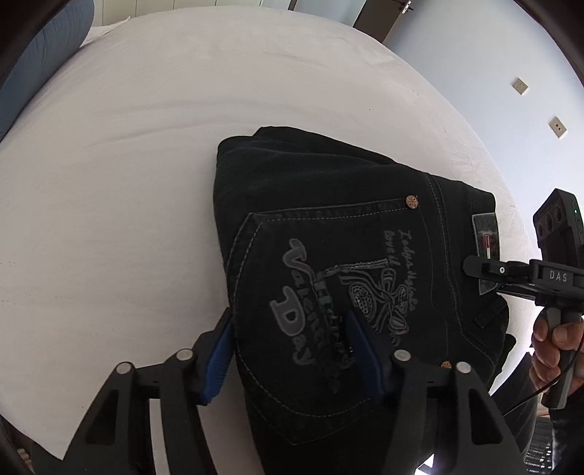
How far into the scene is the surface at (399, 111), counting from the camera?
A) 178 mm
B) 299 mm
Answer: B)
What's the camera depth reading for the white bed at pixel (128, 146)?
A) 273 mm
B) 150 mm
Answer: B)
Camera-to-black folded pants at pixel (329, 227) range?
A) 64 mm
B) 139 mm
C) 29 mm
D) 303 mm
Answer: B)
How far does the camera sit from the surface at (229, 201)?
A) 65 mm
B) 134 mm
Answer: B)
How far does the camera sit from the surface at (211, 153)?
A) 364 mm
B) 169 mm
Answer: B)
Please tell me the depth of the surface at (125, 365) as seen from the camera.
A) 113 mm
B) 33 mm
C) 61 mm
Answer: C)
Farther one, the surface at (404, 319) or the surface at (129, 129)?
A) the surface at (129, 129)
B) the surface at (404, 319)
Answer: A)
